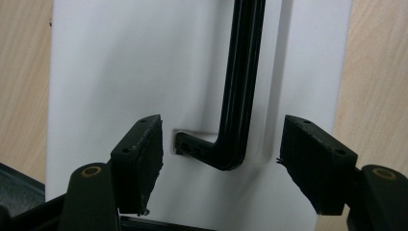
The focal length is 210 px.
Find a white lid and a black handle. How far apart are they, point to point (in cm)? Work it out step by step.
White lid: pixel (120, 63), depth: about 12.7 cm
Black handle: pixel (238, 96), depth: about 9.4 cm
Offset across the image: about 7.0 cm
Depth offset = 12.7 - 9.4 = 3.3 cm
Straight-line distance = sqrt(offset across the image^2 + depth offset^2) = sqrt(7.0^2 + 3.3^2) = 7.7 cm
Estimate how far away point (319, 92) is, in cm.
12.5
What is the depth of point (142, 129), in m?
0.08
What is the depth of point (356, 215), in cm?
6.4
